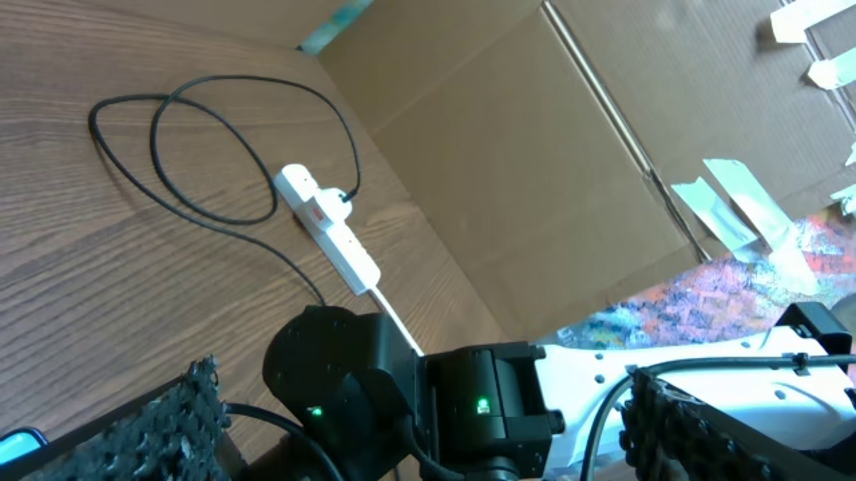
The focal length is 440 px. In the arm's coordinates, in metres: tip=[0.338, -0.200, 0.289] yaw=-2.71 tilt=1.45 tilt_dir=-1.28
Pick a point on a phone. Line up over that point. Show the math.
Phone: at (22, 440)
Spot straight below the gripper: below the image
Error right in the image ≈ -0.025 m
Error up in the image ≈ 0.081 m
Image right, in the arm's axes = (cos(yaw), sin(yaw)) = (cos(-2.71), sin(-2.71)) = (-0.908, -0.418)
Image up, in the arm's axes = (-sin(yaw), cos(yaw)) = (0.418, -0.908)
Move = error right · image right + error up · image up = -0.025 · (-0.908, -0.418) + 0.081 · (0.418, -0.908) = (0.057, -0.063) m
Target = tip + move = (0.338, -0.200) + (0.057, -0.063) = (0.395, -0.263) m
Length of the move = √(0.057² + (-0.063)²) = 0.085 m
Lined up before the move (within 0.02 m)? 0.085 ≥ 0.02, so no
